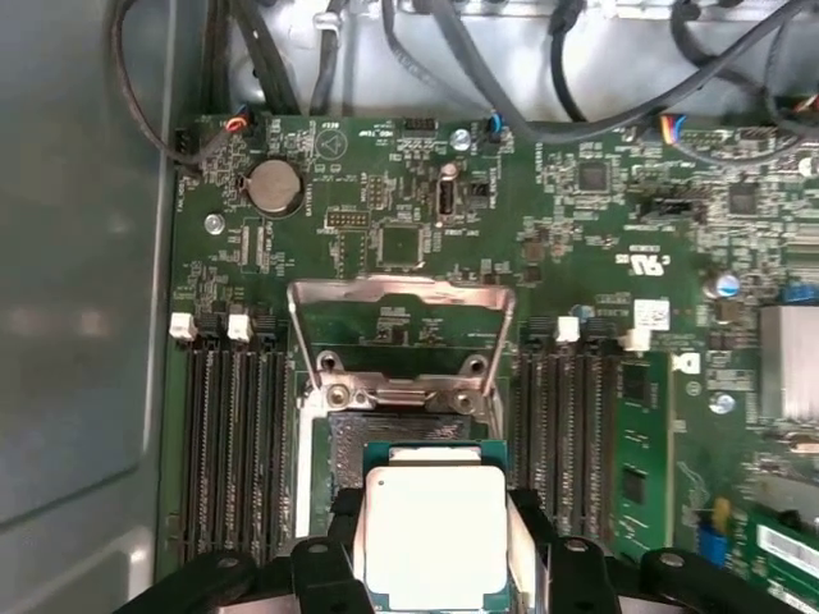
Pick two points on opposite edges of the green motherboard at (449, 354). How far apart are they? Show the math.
Physical size ≈ 21.9 cm
Endpoints: (172, 341), (760, 370)
Size in the image = sqrt((760 - 172)^2 + (370 - 341)^2) = 589 px
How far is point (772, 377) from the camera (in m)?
0.18
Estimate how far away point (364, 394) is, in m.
0.19
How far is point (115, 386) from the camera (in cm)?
16.6
